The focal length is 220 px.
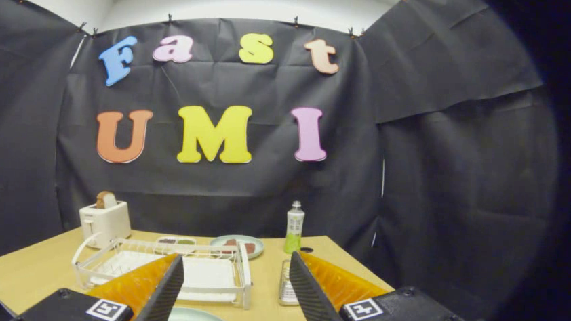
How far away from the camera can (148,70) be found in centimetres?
87.7

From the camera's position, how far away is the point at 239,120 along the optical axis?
997 millimetres

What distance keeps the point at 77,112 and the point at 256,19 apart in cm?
120.7

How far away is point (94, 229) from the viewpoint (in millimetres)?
461

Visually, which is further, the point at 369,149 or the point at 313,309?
the point at 369,149

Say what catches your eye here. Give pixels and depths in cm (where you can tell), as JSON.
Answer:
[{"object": "dish rack", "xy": [207, 274], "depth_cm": 48.2}, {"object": "toaster", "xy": [105, 221], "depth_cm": 49.1}, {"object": "green bottle", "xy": [294, 229], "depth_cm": 71.7}, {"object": "mesh basket", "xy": [287, 283]}, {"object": "wooden table", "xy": [22, 273]}]

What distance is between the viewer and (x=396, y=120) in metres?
1.02

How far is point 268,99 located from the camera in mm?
1040

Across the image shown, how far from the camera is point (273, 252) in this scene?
0.72 metres

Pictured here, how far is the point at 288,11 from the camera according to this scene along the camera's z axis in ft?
3.72

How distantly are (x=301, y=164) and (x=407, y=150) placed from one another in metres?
0.55

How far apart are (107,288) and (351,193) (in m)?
1.10

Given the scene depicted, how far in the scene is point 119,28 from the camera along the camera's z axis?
824 millimetres

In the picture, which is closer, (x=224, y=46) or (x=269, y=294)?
(x=269, y=294)

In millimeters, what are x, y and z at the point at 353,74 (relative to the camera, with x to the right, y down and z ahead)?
(429, -578, 1157)

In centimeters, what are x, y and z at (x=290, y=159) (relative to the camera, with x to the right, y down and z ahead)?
(2.5, -0.6, 103.0)

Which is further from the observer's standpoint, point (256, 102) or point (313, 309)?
point (256, 102)

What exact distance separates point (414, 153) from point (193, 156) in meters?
1.03
